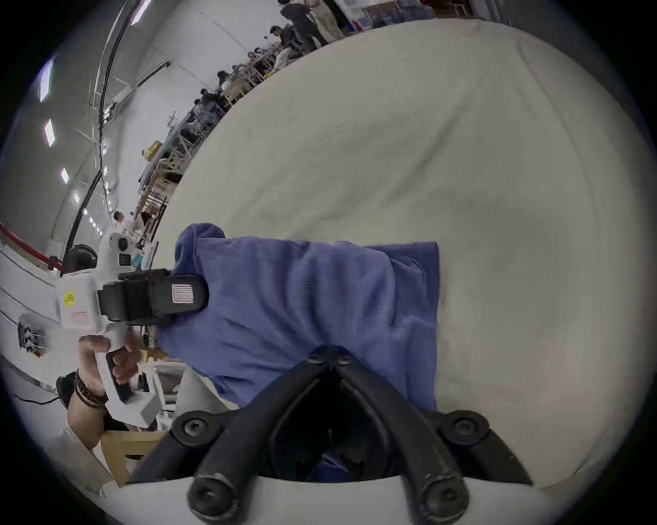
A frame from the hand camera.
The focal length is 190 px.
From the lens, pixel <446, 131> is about 138 mm away.
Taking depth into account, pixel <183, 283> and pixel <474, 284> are 290 mm apart.
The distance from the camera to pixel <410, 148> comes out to 153 mm.
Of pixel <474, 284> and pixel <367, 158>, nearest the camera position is pixel <474, 284>.
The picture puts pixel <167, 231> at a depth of 585 mm.
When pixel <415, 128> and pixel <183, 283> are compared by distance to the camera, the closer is pixel <415, 128>.
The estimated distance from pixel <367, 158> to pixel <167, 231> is 782 mm.
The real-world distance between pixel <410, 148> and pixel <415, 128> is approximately 35 mm.
